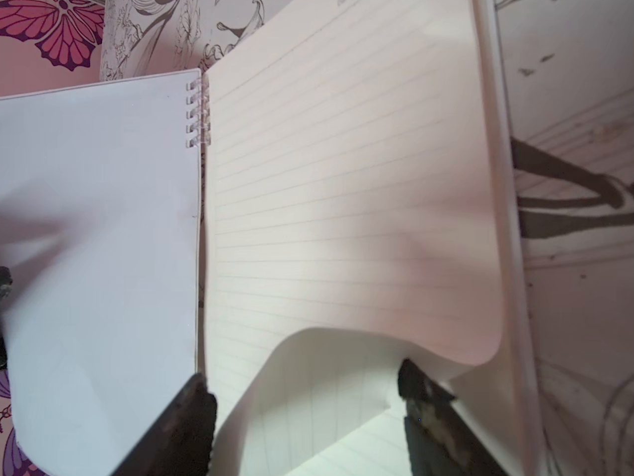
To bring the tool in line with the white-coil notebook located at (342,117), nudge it right.
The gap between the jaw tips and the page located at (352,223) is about 6 centimeters.
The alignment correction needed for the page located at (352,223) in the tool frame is 2 centimeters right and 2 centimeters up.
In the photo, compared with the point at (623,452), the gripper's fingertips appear higher.
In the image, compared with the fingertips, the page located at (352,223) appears higher.
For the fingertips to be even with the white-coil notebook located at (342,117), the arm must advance 8 centimeters.
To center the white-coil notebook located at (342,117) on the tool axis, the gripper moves 1 centimeter right and 5 centimeters up.
